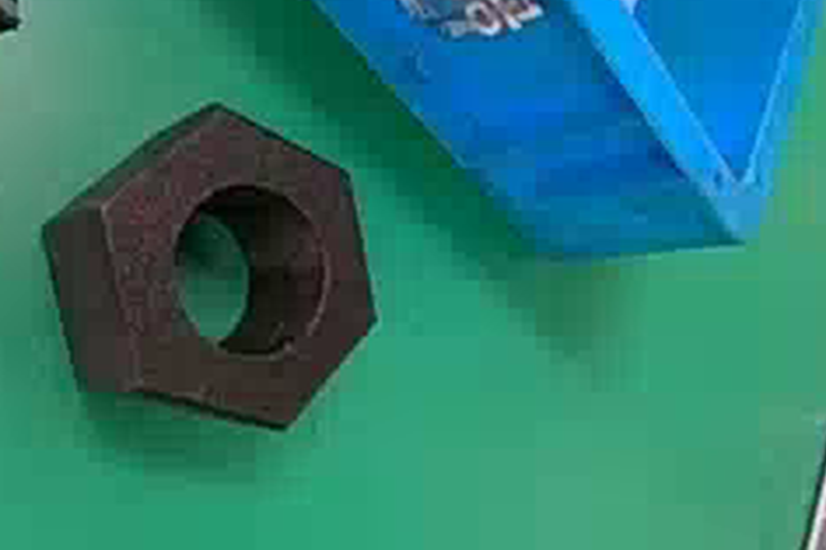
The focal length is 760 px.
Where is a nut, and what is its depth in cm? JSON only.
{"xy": [218, 169], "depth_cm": 21.5}
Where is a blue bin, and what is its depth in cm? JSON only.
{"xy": [600, 99], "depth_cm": 27.8}
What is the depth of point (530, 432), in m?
0.372
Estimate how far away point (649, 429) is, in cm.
43.6
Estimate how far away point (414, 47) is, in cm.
30.3
